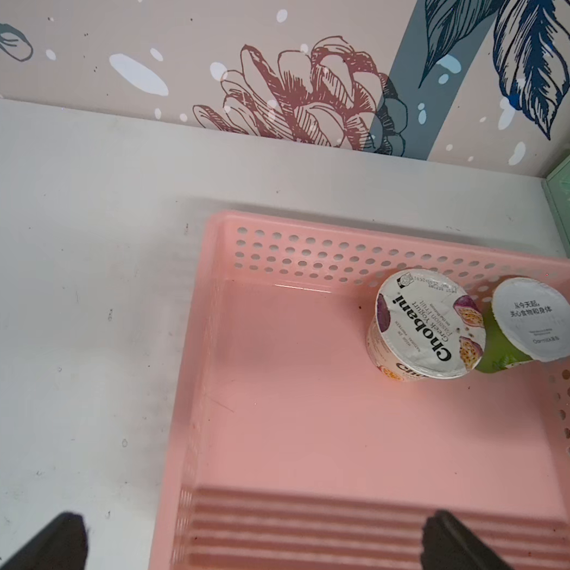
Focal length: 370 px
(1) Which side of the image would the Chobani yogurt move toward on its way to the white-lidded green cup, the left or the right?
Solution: right
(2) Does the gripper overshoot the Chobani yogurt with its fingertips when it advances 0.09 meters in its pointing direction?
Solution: no
